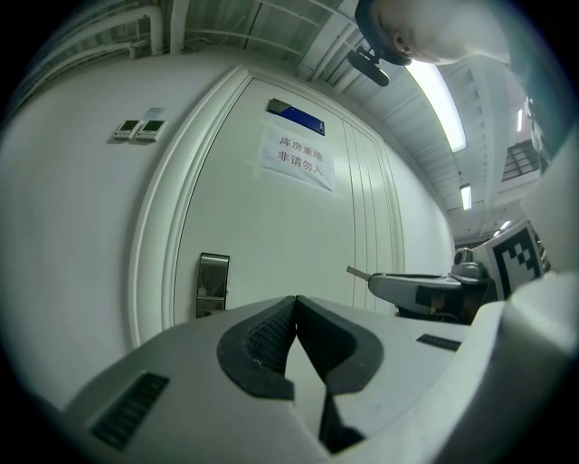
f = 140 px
Prompt: Determine whether pixel <384, 290> or pixel <213, 222> is closer to the camera.
Response: pixel <384, 290>

Prompt: Determine whether pixel <299, 179> or pixel <254, 190> is closer to the camera.
Response: pixel <254, 190>

Prompt: Determine whether pixel <403, 138> or pixel <165, 226> is closer to the camera.
Response: pixel <165, 226>

Prompt: Tell me if pixel <215, 287> is beyond 10 centimeters from the camera. Return a boolean.
Response: true

Prompt: Judging from the image, how far is pixel <384, 290> from pixel <299, 179> in cm? Round it.
Response: 41

